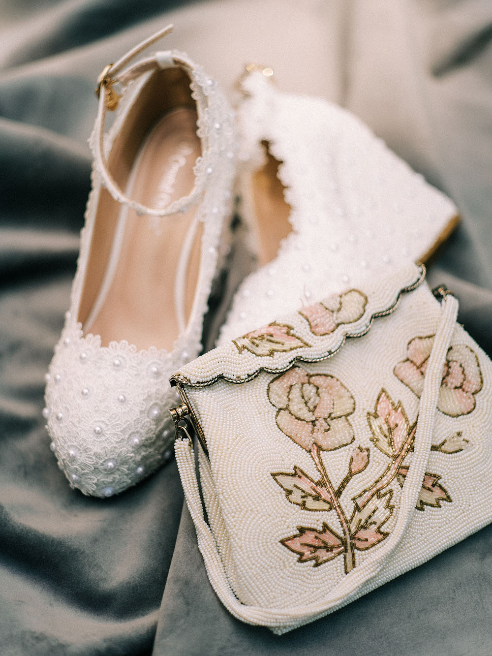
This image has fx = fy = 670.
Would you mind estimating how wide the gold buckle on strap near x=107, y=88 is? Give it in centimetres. 1.1 cm wide.
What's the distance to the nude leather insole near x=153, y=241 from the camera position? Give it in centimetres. Estimated at 36.3 cm.
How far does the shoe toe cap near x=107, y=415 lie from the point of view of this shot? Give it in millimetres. About 284 mm.
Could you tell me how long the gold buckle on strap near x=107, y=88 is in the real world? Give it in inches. around 0.8 in
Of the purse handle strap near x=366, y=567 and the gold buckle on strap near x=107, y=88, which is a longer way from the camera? The gold buckle on strap.
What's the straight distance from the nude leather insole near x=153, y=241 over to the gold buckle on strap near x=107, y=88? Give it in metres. It comes to 0.082 m.
